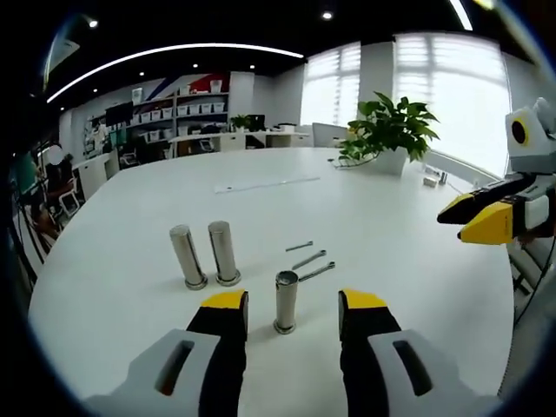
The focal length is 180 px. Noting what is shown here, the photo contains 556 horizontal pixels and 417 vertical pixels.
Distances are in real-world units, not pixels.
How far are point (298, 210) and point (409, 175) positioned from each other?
2.388 ft

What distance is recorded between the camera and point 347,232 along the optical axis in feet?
0.900

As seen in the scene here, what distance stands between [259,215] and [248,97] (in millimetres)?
5712

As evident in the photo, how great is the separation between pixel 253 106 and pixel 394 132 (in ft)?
18.266

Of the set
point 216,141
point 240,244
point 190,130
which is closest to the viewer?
point 240,244

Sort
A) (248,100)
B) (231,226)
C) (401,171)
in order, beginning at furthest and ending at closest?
(248,100) → (401,171) → (231,226)

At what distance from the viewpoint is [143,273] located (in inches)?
6.28

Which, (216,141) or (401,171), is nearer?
(401,171)

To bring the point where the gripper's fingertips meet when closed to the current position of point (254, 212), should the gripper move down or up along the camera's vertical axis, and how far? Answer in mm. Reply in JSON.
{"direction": "up", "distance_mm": 57}

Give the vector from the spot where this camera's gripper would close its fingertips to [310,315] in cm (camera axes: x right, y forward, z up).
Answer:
(1.6, 2.9, -3.5)

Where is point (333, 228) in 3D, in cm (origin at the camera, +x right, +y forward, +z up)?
(6.9, 28.2, -2.7)

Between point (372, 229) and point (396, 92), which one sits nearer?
point (372, 229)

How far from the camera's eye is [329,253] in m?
0.227

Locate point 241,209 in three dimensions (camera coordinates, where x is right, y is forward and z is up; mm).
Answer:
(-84, 322, 3)

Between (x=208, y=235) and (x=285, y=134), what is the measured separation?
3.472 metres

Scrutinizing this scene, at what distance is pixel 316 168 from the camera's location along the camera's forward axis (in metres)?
0.635

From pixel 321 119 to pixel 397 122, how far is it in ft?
11.568

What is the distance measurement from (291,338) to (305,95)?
16.056 feet

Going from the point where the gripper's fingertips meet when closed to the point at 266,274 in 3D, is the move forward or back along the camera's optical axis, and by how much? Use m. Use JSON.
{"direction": "forward", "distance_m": 0.073}

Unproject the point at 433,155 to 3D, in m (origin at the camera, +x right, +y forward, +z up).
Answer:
(1.800, 1.680, 0.688)

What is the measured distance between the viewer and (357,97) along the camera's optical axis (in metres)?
2.666

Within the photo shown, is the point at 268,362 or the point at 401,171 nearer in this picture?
the point at 268,362

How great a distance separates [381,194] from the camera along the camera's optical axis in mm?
452

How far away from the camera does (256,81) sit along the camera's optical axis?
4745mm

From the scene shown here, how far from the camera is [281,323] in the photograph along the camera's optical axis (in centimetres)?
12.5

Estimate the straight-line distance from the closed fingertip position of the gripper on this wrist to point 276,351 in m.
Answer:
0.051

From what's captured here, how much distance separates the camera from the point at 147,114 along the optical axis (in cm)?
335.5
